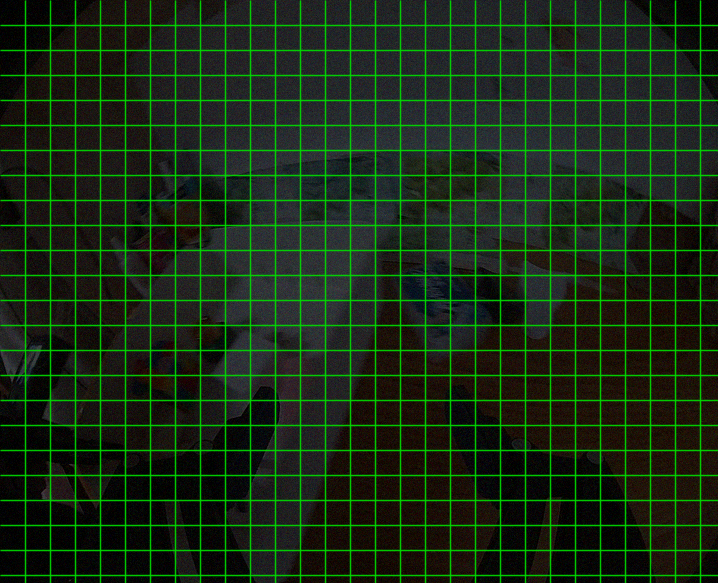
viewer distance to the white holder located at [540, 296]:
22.5 centimeters.
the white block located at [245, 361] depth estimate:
22.8 centimeters.
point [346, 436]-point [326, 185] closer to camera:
Point [346, 436].
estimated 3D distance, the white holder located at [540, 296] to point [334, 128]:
30.6 centimeters.
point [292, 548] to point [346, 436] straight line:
10.1 centimeters.
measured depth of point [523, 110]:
20.1 centimeters.
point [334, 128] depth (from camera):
29.1 centimeters.
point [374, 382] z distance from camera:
22.8 centimeters.
